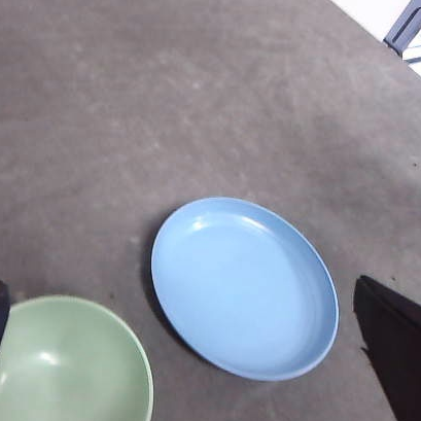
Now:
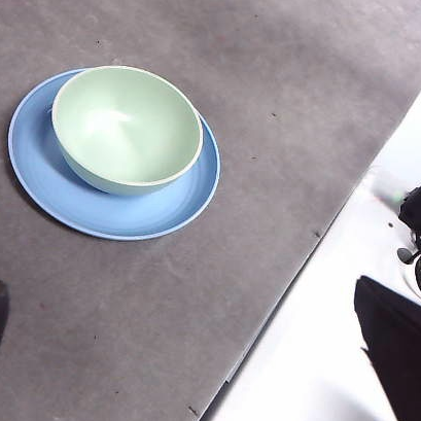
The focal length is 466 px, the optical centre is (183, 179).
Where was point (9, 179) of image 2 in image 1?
[143, 285]
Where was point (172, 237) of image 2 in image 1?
[279, 384]
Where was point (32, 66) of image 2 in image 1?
[178, 185]
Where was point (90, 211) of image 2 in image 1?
[207, 335]
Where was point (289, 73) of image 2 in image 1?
[412, 240]
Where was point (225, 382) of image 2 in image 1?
out of view
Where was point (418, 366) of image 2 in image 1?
on the gripper
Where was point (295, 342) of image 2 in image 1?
out of view
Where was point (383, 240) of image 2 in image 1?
out of view
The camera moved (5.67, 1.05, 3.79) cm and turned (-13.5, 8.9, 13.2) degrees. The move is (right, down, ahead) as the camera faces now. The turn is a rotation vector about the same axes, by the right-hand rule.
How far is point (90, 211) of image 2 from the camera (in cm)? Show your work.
Match in image 1: (207, 335)
Lens distortion: small
Without the rotation = (207, 335) rotated by (13.5, -8.9, -13.2) degrees = (156, 220)
Shift in x = 156 - 90 = 66 px
Pixels from centre = 156 - 183 = -27 px
Depth = (focal length * move right - pixels from centre * move ahead) / shift = (466 * 5.67 - (-27) * 3.79) / 66 = (2642.22 - (-102.33)) / 66 = 2744.55 / 66 = 41.6 cm
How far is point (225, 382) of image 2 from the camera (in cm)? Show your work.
Match in image 1: out of view, so can't triangulate
Depth: about 38.1 cm
